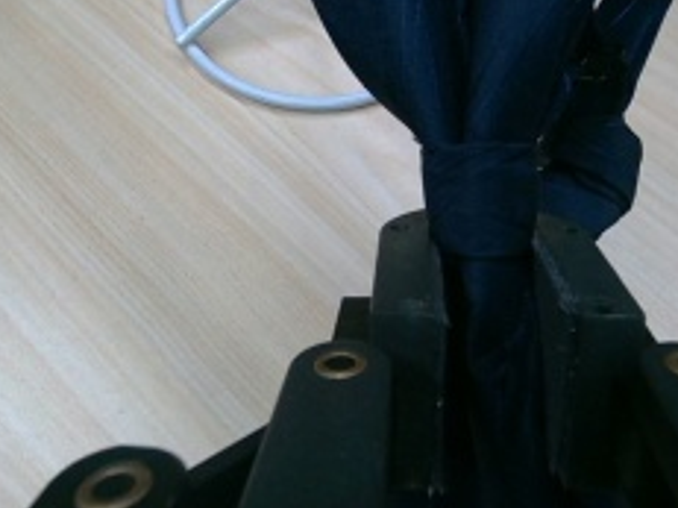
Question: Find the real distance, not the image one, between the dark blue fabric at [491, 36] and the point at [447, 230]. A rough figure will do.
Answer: About 3 centimetres.

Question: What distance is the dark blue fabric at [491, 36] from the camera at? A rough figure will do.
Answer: About 8 centimetres.

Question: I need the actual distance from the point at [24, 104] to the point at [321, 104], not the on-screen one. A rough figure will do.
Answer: About 12 centimetres.

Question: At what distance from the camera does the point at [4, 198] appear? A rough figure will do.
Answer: About 26 centimetres.

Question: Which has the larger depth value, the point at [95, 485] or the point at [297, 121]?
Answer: The point at [297, 121].

